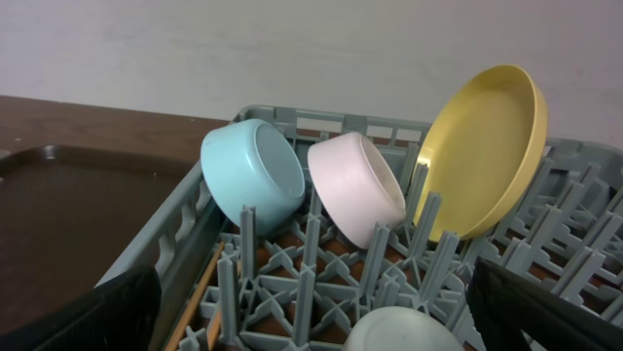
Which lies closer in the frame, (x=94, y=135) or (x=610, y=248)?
(x=610, y=248)

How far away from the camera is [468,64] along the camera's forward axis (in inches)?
21.13

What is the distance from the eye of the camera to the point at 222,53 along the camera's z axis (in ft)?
1.818

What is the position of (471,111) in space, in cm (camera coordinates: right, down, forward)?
(19.3, -7.4, 37.1)

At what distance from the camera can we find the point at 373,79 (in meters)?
0.557

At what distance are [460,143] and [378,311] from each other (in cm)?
28.1

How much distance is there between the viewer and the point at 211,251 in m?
0.305

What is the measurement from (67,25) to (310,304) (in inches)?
25.77

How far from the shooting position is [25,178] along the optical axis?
40.3cm

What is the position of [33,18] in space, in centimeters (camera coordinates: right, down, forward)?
(-48.9, -27.7, 55.8)

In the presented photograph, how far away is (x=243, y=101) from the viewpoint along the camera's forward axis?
1.948 feet

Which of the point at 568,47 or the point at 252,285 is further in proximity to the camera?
the point at 568,47

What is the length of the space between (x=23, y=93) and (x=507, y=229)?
2.902 feet

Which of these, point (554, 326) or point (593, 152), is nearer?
point (554, 326)

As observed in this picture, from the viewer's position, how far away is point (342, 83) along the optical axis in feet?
1.846

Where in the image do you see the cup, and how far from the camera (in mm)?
(404, 333), 147 mm

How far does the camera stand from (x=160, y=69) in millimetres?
580

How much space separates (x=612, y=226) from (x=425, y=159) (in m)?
0.193
